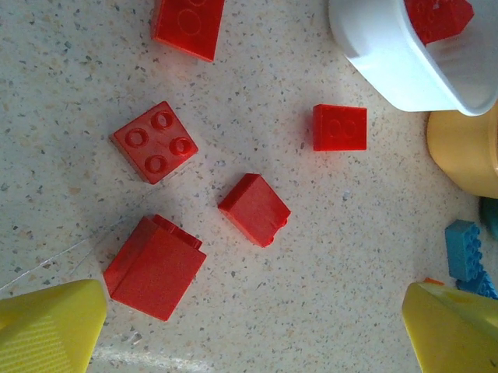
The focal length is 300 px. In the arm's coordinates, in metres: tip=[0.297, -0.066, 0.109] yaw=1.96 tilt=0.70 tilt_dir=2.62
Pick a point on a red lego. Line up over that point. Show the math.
Red lego: at (154, 143)
Going straight down, the gripper lands at: (178, 247)
Error right in the picture ~ -0.008 m
Error up in the picture ~ 0.052 m
Picture right, in the arm's axes = (cos(yaw), sin(yaw)) = (cos(1.96), sin(1.96)) = (-0.379, 0.925)
Picture up, in the arm's axes = (-sin(yaw), cos(yaw)) = (-0.925, -0.379)
Move = error right * picture right + error up * picture up = -0.008 * (-0.379, 0.925) + 0.052 * (-0.925, -0.379) = (-0.045, -0.027) m
Goal = tip + move = (0.297, -0.066) + (-0.045, -0.027) = (0.252, -0.093) m
Distance to move = sqrt((-0.045)**2 + (-0.027)**2) = 0.052 m
Already lined up (within 0.02 m)? 0.052 >= 0.02, so no
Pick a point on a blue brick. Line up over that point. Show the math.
Blue brick: at (462, 233)
Going straight down, the gripper lands at: (178, 247)
Error right in the picture ~ 0.326 m
Error up in the picture ~ -0.035 m (as if seen from straight overhead; perspective puts the point's pixel above the landing spot)
Picture right, in the arm's axes = (cos(yaw), sin(yaw)) = (cos(1.96), sin(1.96)) = (-0.379, 0.925)
Picture up, in the arm's axes = (-sin(yaw), cos(yaw)) = (-0.925, -0.379)
Move = error right * picture right + error up * picture up = 0.326 * (-0.379, 0.925) + (-0.035) * (-0.925, -0.379) = (-0.091, 0.315) m
Goal = tip + move = (0.297, -0.066) + (-0.091, 0.315) = (0.206, 0.249) m
Distance to move = sqrt((-0.091)**2 + 0.315**2) = 0.328 m
Already lined up (within 0.02 m)? 0.328 >= 0.02, so no
